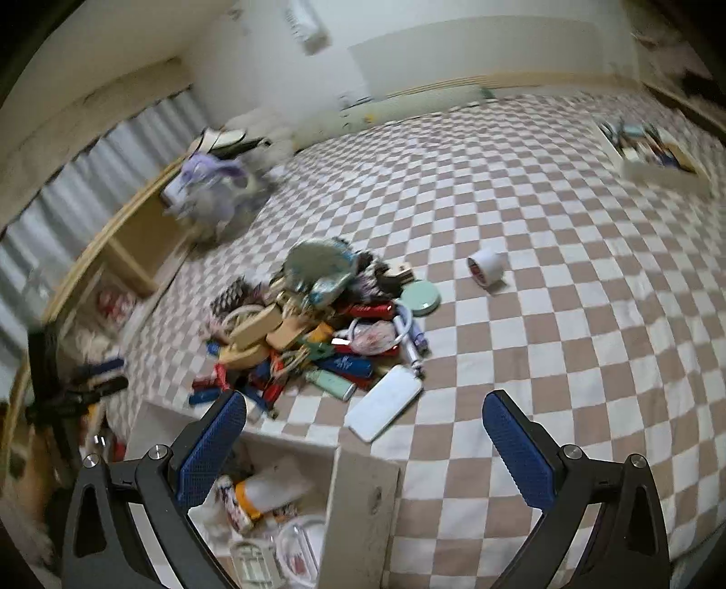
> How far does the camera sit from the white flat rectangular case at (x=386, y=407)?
27.1 cm
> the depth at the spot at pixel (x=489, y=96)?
81.9 cm
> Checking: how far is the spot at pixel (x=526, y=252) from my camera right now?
33.8 cm
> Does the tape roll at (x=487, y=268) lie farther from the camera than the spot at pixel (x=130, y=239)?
No
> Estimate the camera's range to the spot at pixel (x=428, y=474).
21.8 cm
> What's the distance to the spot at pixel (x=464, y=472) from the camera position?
20.6 cm
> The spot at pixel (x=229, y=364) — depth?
38.6 cm
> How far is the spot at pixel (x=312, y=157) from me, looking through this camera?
100.9 cm
